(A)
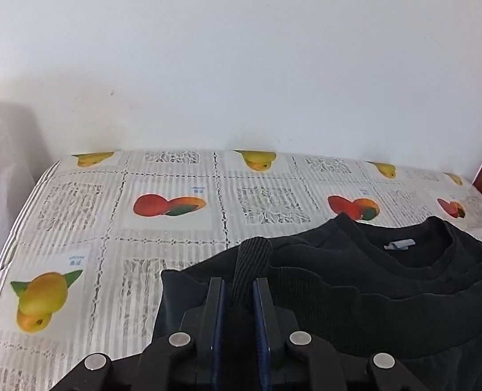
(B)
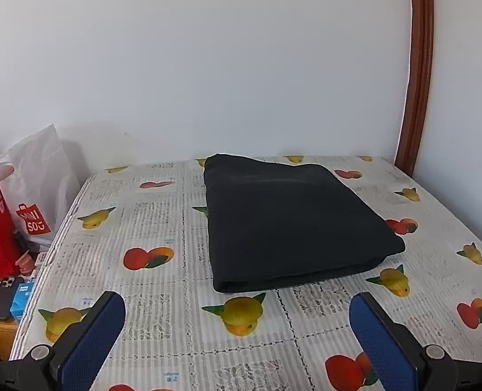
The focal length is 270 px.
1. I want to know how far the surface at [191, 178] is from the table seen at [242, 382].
48 centimetres
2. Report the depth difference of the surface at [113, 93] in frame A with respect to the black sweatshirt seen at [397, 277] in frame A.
9 centimetres
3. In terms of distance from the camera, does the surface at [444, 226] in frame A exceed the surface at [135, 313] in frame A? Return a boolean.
True
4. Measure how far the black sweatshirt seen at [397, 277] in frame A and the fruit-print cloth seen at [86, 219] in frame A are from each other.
34 centimetres
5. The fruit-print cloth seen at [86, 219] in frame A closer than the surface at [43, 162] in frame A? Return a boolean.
True
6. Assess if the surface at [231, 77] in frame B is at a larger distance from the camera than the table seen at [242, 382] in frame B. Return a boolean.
True
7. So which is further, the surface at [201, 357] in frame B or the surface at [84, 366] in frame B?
The surface at [201, 357] in frame B
